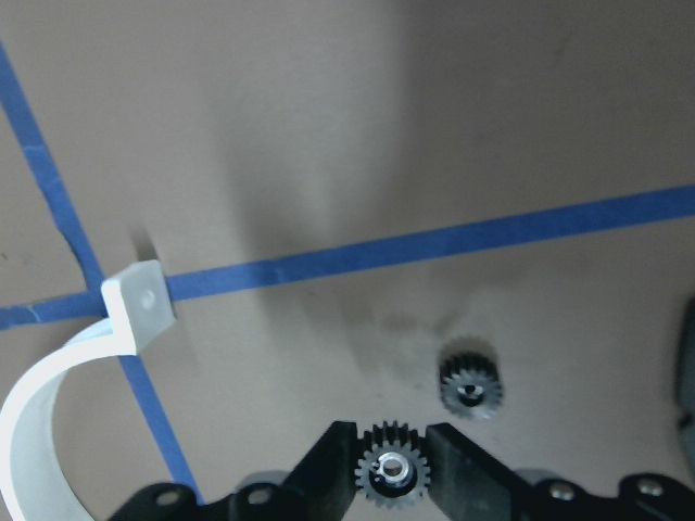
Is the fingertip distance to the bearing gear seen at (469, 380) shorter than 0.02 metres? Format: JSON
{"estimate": false}

